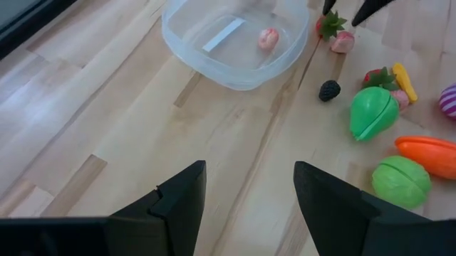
Does the blackberry at column 328, row 90 measure less than 0.01 m from side to side? Yes or no?
No.
What distance is the blackberry at column 328, row 90 from the camera at?
~0.285 m.
